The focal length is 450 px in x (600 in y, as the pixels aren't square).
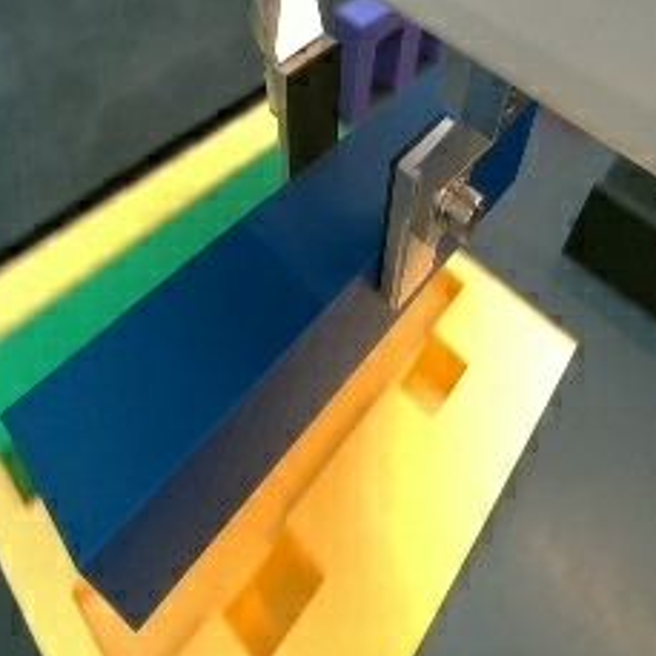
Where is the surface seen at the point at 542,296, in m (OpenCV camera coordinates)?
(0.153, -0.017, 0.319)

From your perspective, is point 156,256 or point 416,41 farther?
point 416,41

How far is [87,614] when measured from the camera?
15.9 centimetres

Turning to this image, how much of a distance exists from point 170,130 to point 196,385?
30.2 cm

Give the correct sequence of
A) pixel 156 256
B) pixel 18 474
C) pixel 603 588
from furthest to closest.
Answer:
pixel 603 588 → pixel 156 256 → pixel 18 474

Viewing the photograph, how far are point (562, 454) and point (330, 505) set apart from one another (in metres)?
0.156

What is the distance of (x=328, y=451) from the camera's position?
0.197m

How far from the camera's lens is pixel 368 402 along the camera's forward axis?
0.211 metres

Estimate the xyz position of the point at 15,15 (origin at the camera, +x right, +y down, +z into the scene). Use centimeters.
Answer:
(-20.9, -15.7, 29.3)

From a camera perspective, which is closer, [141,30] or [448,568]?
[448,568]

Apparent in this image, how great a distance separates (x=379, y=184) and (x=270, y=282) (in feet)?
0.151

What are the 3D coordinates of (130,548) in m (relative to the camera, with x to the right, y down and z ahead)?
(-0.040, 0.034, 0.090)

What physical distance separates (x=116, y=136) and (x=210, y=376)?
0.290 meters

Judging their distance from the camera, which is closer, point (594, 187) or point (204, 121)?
point (594, 187)

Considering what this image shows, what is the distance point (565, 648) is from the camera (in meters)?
0.209

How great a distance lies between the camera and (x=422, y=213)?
110mm

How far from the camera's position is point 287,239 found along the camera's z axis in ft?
0.414

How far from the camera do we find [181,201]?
0.257 m

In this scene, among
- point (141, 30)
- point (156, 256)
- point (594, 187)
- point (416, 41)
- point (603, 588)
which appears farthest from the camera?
point (416, 41)

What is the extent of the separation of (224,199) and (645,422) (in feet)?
0.874

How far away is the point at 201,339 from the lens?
10.7 centimetres

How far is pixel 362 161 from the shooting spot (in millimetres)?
146

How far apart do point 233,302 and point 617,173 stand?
0.365 metres
